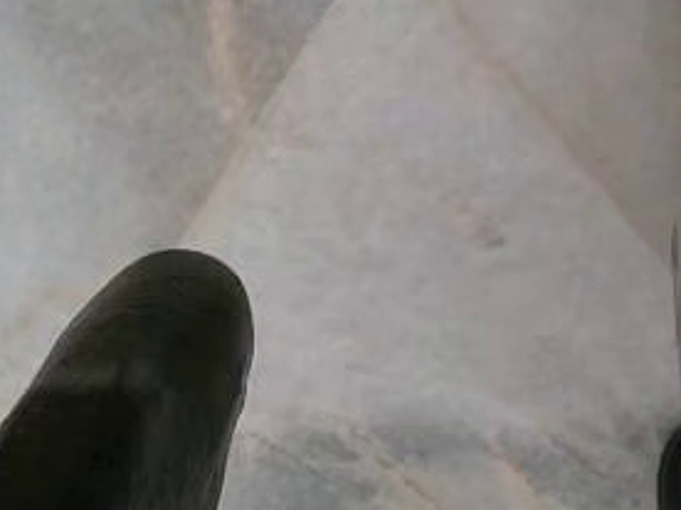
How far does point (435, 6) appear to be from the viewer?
0.50 meters

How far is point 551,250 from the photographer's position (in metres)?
0.49

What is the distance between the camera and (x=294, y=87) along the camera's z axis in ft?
1.70

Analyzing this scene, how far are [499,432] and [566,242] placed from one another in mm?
101

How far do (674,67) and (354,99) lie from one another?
160 millimetres

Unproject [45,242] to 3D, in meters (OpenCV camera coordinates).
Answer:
(-0.155, -0.006, 0.547)

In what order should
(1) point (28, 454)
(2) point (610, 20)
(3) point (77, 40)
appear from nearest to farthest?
1. (1) point (28, 454)
2. (2) point (610, 20)
3. (3) point (77, 40)

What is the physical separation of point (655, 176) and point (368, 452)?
7.86 inches

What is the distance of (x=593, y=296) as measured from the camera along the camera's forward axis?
48.7 centimetres

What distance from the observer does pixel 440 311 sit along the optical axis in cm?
50.3

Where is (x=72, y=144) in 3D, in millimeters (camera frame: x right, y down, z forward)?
(-140, -57, 545)

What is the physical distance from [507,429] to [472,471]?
28mm

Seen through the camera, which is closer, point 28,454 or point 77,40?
point 28,454

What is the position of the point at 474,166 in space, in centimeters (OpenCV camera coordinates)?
(6.7, -4.4, 49.9)

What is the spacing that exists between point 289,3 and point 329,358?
0.599 ft

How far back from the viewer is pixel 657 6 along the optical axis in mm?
479

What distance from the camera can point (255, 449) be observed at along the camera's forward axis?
1.717 feet

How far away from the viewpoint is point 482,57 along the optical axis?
49.8 cm

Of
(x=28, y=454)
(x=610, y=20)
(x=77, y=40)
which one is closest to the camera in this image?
(x=28, y=454)

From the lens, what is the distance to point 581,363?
488 mm

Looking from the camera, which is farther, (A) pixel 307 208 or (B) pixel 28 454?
(A) pixel 307 208

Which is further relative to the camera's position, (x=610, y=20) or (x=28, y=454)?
(x=610, y=20)

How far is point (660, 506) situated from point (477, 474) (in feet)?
0.30
